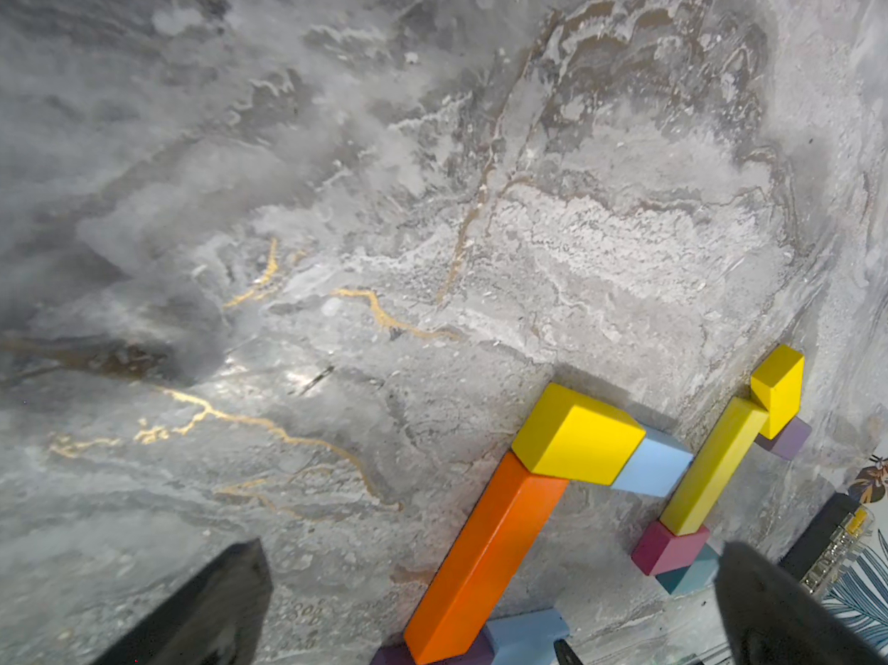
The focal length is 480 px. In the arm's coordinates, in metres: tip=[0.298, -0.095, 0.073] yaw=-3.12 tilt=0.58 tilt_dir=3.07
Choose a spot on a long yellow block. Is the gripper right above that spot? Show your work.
Long yellow block: pixel (712, 469)
Going straight down, the gripper lands at: (374, 392)
Gap right in the picture ≈ 0.193 m
Gap up in the picture ≈ -0.135 m
Picture right, in the arm's axes = (cos(yaw), sin(yaw)) = (cos(-3.12), sin(-3.12)) = (-1.000, -0.022)
Picture up, in the arm's axes = (-sin(yaw), cos(yaw)) = (0.022, -1.000)
Move = gap right × picture right + gap up × picture up = 0.193 × (-1.000, -0.022) + (-0.135) × (0.022, -1.000) = (-0.196, 0.131) m
Target = tip + move = (0.298, -0.095) + (-0.196, 0.131) = (0.102, 0.036) m
Distance to move = √((-0.196)² + 0.131²) = 0.236 m
Lined up (within 0.02 m)? 0.236 ≥ 0.02, so no
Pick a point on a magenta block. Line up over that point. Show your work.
Magenta block: pixel (670, 548)
Going straight down, the gripper lands at: (374, 392)
Gap right in the picture ≈ 0.164 m
Gap up in the picture ≈ -0.183 m
Picture right, in the arm's axes = (cos(yaw), sin(yaw)) = (cos(-3.12), sin(-3.12)) = (-1.000, -0.022)
Picture up, in the arm's axes = (-sin(yaw), cos(yaw)) = (0.022, -1.000)
Move = gap right × picture right + gap up × picture up = 0.164 × (-1.000, -0.022) + (-0.183) × (0.022, -1.000) = (-0.168, 0.179) m
Target = tip + move = (0.298, -0.095) + (-0.168, 0.179) = (0.130, 0.084) m
Distance to move = √((-0.168)² + 0.179²) = 0.245 m
Already lined up (within 0.02 m)? 0.245 ≥ 0.02, so no
